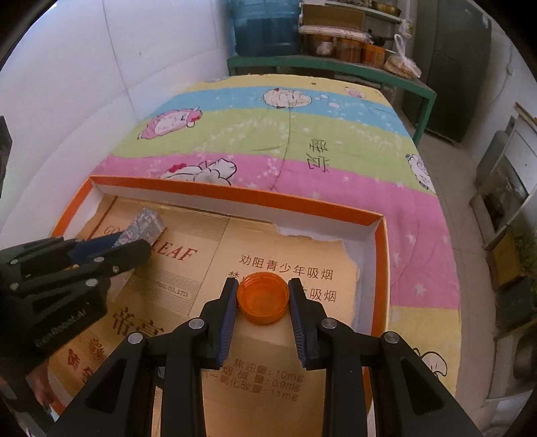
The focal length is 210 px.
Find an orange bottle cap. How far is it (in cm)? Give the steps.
Pixel: (263, 297)
Edges: (263, 271), (263, 325)
Apparent size = 325 - 271 = 54 px
True size ≈ 3.2 cm
Distance = focal length * true size / apparent size = 210 * 3.2 / 54 = 12.4 cm
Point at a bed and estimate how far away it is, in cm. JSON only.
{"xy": [302, 134], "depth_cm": 23.5}
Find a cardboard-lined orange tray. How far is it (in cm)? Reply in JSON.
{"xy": [234, 193], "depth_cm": 14.3}
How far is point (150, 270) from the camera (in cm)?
13.9
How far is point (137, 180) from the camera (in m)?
0.160
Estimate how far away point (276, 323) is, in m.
0.116
